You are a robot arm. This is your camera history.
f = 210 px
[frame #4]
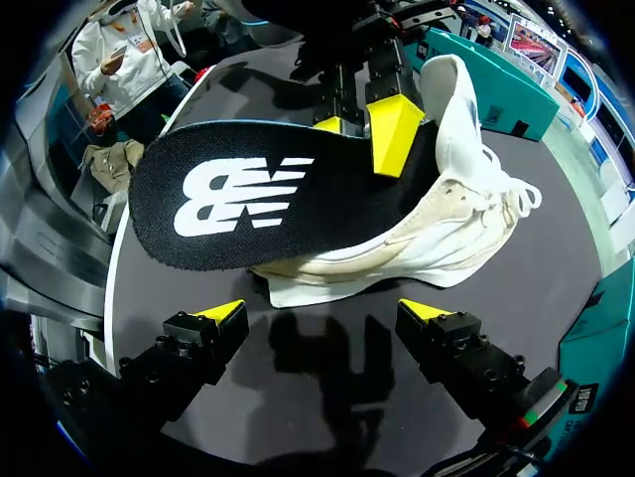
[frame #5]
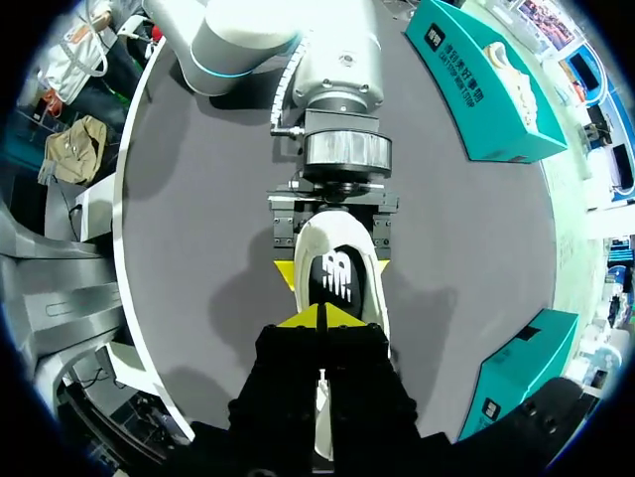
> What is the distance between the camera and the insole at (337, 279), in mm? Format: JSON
{"answer_mm": 213}
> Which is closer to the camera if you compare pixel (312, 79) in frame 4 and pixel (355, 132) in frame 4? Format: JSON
{"answer": "pixel (355, 132) in frame 4"}
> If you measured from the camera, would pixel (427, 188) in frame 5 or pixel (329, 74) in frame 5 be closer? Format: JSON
{"answer": "pixel (329, 74) in frame 5"}
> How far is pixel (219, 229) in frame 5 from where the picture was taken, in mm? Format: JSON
{"answer_mm": 255}
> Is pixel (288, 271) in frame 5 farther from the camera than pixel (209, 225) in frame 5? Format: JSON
{"answer": false}
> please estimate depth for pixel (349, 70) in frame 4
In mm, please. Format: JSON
{"answer_mm": 110}
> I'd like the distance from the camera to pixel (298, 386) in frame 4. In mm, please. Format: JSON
{"answer_mm": 139}
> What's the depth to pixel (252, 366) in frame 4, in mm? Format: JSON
{"answer_mm": 147}
